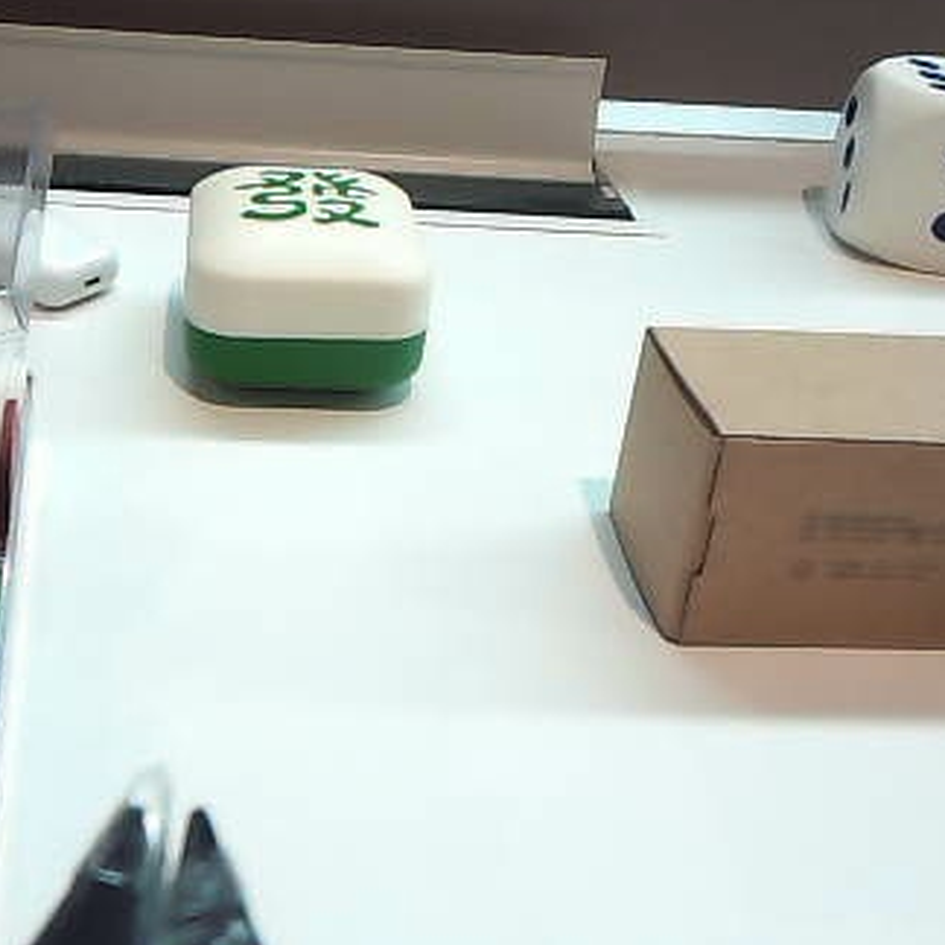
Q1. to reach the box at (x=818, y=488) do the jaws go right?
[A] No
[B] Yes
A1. [B] Yes

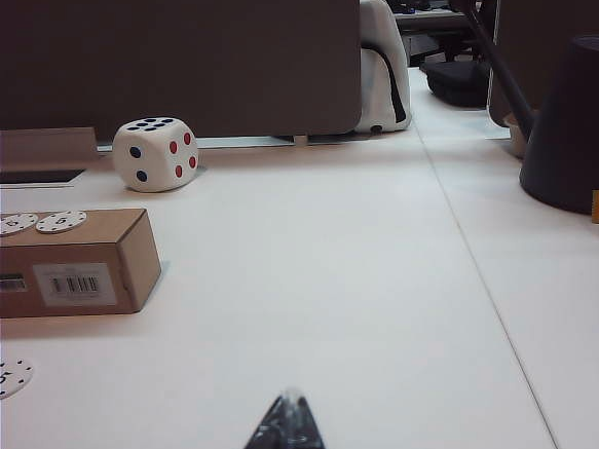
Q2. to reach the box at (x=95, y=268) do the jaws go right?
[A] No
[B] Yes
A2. [A] No

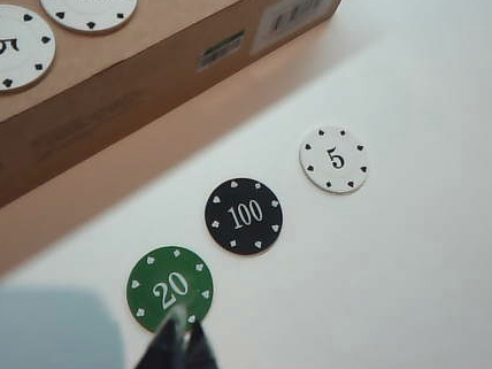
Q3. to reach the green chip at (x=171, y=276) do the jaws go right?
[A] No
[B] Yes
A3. [A] No

